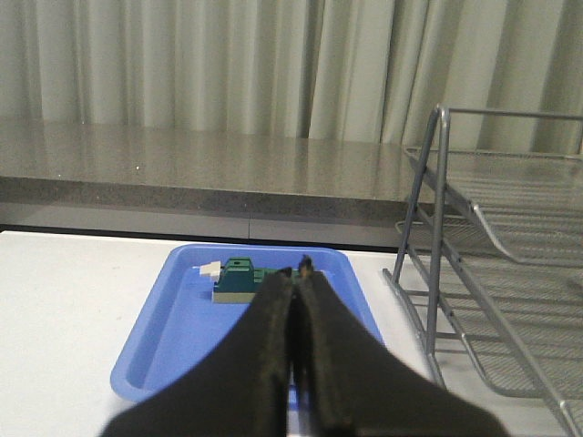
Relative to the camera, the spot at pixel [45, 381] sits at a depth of 0.42 metres.
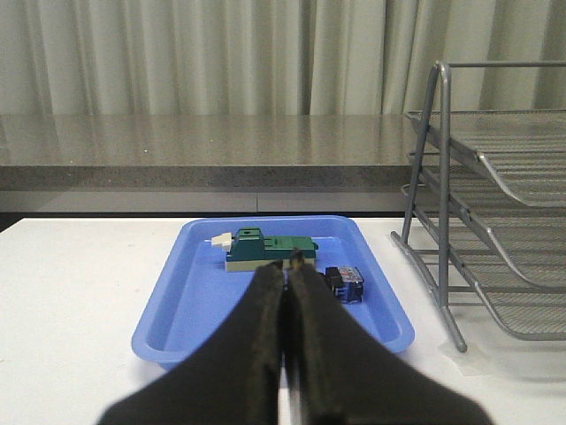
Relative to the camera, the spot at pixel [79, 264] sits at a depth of 0.60 metres.
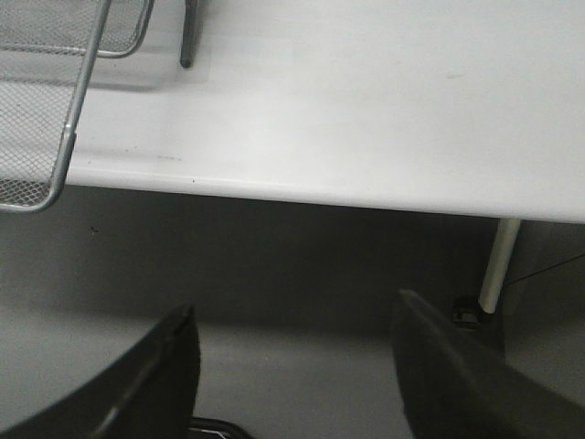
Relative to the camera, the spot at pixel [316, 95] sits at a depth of 0.40 metres.
